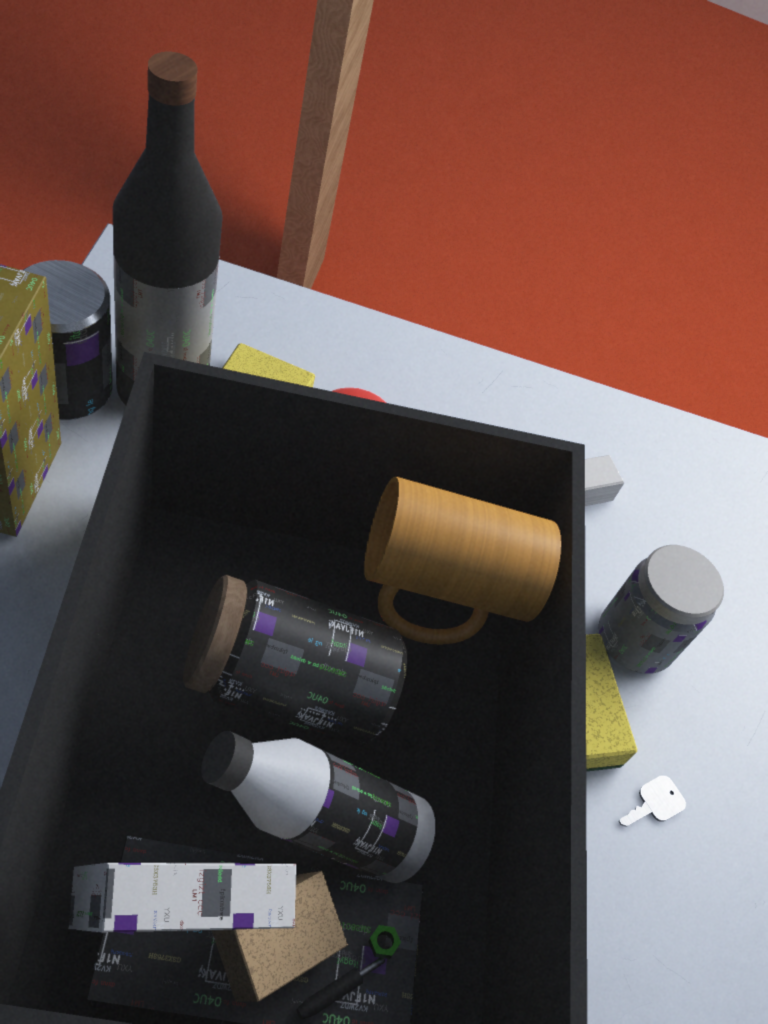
the mug seen at (459, 557) distance from the jar seen at (661, 608): 0.20 m
farther from lens, the jar seen at (661, 608) or the bottle seen at (324, 804): the jar
distance from camera to the spot at (420, 502): 0.64 m
the mug seen at (459, 557) distance to camera: 0.64 m
depth at the box seen at (284, 948): 0.59 m
distance camera to the spot at (459, 763): 0.76 m
the bottle seen at (324, 804) ↔ the box seen at (284, 948) distance: 0.08 m
